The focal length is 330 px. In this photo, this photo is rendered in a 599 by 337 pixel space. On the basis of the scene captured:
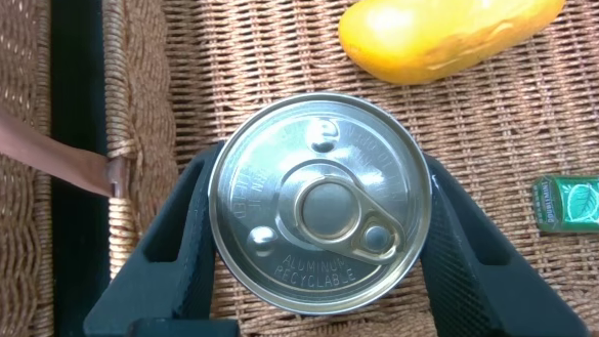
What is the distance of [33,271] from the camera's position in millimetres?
172

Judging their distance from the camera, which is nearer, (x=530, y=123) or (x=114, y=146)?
(x=114, y=146)

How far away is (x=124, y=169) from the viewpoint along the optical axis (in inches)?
5.24

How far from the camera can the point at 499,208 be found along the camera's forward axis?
0.652ft

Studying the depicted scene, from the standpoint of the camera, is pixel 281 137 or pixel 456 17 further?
pixel 456 17

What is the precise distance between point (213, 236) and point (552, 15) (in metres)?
0.209

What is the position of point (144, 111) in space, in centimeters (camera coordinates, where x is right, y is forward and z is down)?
(-7.4, 15.7, -2.7)

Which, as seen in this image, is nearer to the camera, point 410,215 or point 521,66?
point 410,215

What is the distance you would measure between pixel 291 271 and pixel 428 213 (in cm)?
4.6

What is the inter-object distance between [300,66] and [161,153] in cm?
10.1

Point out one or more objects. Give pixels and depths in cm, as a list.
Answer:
- yellow fruit (450, 28): 16.5 cm
- round tin can (319, 217): 10.0 cm
- green packet (575, 204): 17.8 cm

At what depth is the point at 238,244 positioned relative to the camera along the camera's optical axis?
10.3 cm

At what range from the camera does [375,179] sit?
104 mm

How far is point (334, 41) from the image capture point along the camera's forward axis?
216mm

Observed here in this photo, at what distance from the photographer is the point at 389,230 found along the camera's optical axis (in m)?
0.101

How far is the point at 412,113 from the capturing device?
0.209m

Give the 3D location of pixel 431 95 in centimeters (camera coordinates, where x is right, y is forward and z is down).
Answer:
(8.3, 21.1, -4.5)

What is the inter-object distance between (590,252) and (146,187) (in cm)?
24.6
